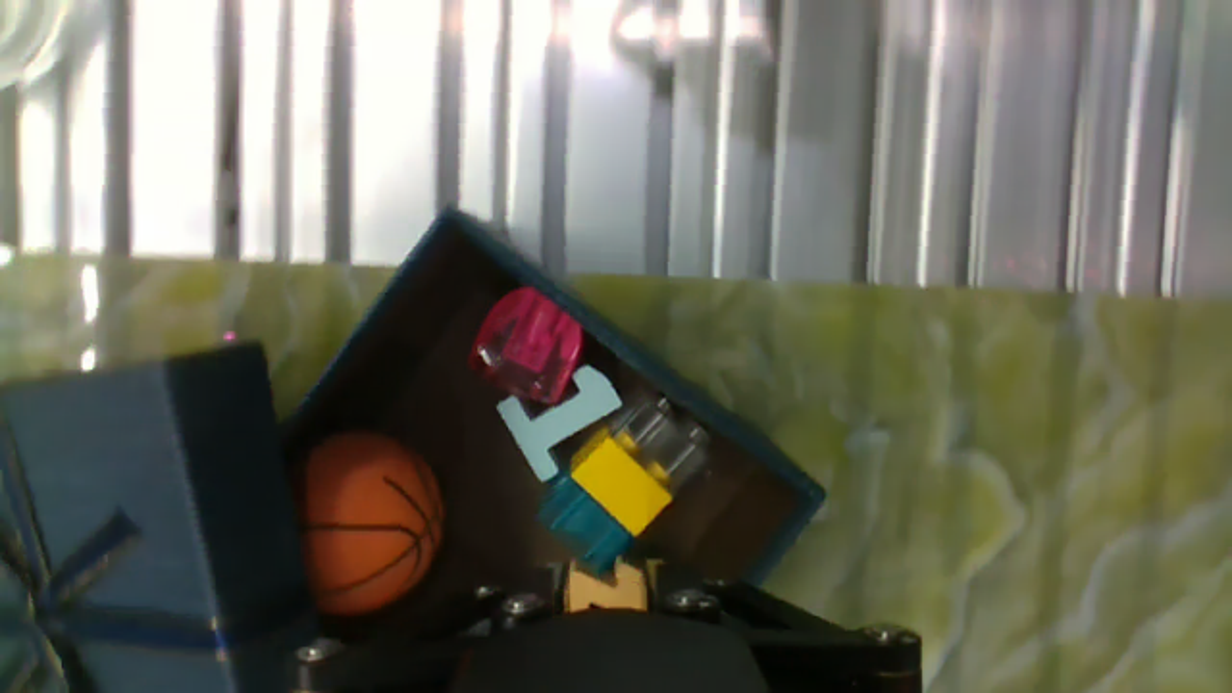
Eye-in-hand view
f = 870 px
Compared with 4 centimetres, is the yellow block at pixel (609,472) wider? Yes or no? No.
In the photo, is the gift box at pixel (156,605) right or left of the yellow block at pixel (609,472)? left
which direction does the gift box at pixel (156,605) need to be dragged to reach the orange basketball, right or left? right
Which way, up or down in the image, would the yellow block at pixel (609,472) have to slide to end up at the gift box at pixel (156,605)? down
